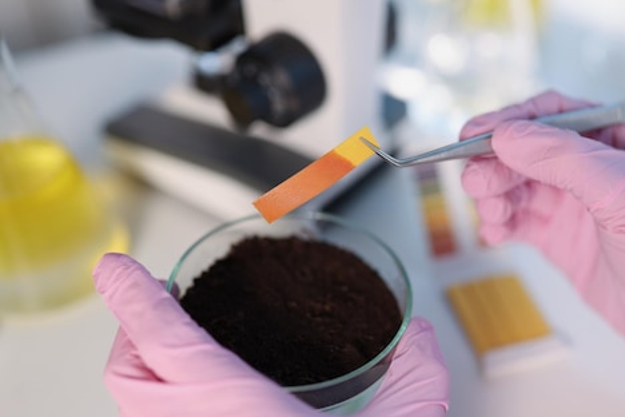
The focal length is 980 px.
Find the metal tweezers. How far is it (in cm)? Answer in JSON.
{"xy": [556, 119], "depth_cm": 39.4}
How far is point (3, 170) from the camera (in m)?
0.430
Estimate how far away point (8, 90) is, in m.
0.439
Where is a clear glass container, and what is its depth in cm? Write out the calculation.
Location: (333, 234)
Edges: (234, 221), (389, 357)
Size in pixels = √((389 − 234)² + (357 − 221)²) = 206 px
Actual size ≈ 8.3 cm
Distance = focal length × actual size / size in pixels = 980 × 8.3 / 206 = 39.5 cm
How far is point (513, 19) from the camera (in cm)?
60.4
